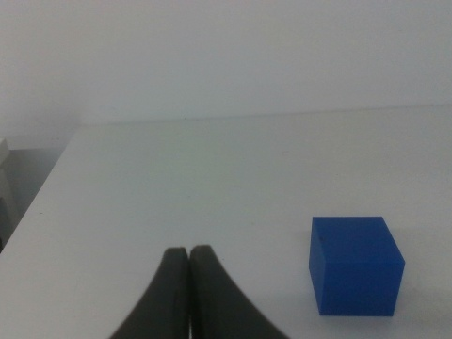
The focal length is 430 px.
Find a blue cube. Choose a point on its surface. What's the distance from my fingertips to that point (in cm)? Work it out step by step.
Where the fingertips would meet: at (193, 280), depth ≈ 11.9 cm
Blue cube: at (356, 259), depth ≈ 28.1 cm
Ahead = object depth - fingertip depth = 28.1 - 11.9 = 16.2 cm
Right of the fingertips ≈ 11.2 cm
Down from the fingertips ≈ 2.8 cm
Distance = √(ahead² + right² + down²) = √(16.2² + 11.2² + 2.8²) = 19.9 cm
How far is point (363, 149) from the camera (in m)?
0.51
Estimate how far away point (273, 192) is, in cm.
44.3
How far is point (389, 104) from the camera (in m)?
0.60
